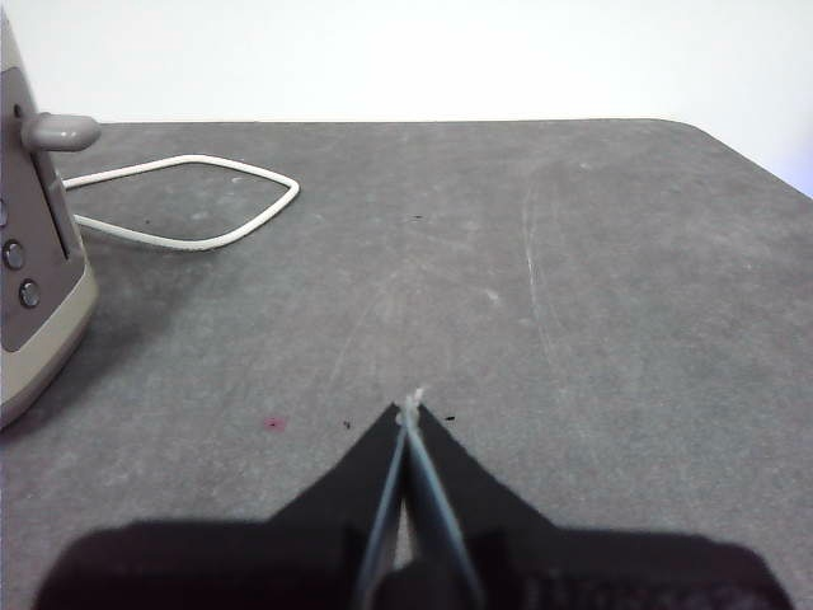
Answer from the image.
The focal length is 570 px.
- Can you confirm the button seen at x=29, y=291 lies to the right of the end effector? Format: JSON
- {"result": false}
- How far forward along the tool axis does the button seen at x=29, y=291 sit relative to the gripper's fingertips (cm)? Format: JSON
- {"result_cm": 13.9}
